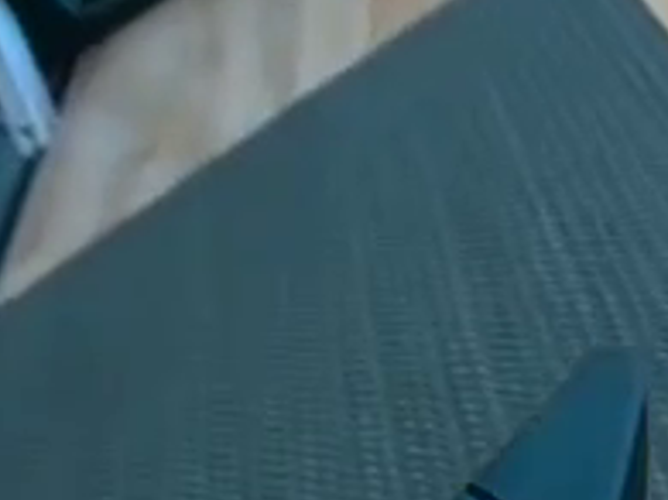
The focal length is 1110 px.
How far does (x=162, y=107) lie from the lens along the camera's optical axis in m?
0.655

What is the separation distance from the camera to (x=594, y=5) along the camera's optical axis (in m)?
0.436

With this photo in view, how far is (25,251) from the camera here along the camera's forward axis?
63.3cm

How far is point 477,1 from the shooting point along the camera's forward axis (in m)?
0.499

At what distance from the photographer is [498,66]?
0.449 meters

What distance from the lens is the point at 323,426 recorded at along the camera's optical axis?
36.5 centimetres

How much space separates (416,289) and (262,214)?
0.125 m

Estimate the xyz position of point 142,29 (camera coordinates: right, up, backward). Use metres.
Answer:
(-0.122, 0.147, -0.783)

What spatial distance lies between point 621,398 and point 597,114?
30.7cm

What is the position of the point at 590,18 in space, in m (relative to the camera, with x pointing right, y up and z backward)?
(0.101, 0.091, -0.428)

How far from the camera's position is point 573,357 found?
0.311 m

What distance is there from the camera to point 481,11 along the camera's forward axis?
0.492 metres

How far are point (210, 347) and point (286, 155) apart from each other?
111 millimetres

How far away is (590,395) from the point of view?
9.1 cm

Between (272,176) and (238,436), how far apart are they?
0.153m

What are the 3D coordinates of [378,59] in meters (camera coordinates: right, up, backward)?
(0.022, 0.088, -0.524)
